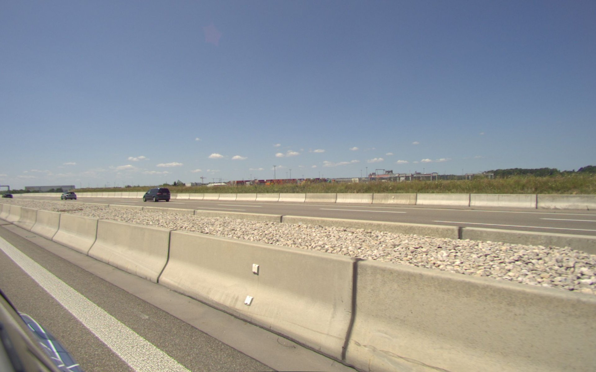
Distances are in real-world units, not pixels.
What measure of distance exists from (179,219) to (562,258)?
670 cm

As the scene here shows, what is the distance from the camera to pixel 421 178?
25.9 m

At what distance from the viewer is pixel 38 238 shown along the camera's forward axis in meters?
10.1

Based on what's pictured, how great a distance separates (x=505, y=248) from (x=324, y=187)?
2934 centimetres

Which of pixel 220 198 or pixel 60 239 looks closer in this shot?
pixel 60 239

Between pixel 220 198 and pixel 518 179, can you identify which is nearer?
pixel 518 179

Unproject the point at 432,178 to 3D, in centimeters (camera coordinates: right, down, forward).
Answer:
(1147, -53, 2555)

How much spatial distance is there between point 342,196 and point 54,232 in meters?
21.1

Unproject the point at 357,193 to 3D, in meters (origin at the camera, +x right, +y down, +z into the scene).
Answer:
(6.12, 0.81, 29.47)

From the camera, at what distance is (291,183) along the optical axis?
1477 inches

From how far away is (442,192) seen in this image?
2433 centimetres

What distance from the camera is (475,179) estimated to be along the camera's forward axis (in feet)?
78.2

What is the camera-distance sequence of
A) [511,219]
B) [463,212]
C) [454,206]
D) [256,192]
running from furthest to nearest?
1. [256,192]
2. [454,206]
3. [463,212]
4. [511,219]

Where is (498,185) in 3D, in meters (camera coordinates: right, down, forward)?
(14.71, 0.03, 22.25)

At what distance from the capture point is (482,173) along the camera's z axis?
24.3 meters

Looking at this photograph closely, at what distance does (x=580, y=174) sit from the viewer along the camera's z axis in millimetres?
20464

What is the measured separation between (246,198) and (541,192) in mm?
26464

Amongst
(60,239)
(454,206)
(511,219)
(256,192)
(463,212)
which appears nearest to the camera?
(60,239)

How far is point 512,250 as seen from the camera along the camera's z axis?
3.29 meters

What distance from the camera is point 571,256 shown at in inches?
113

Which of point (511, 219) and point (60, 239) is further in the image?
point (511, 219)

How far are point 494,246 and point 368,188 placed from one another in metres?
25.9

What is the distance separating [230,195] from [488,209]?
26.9 meters
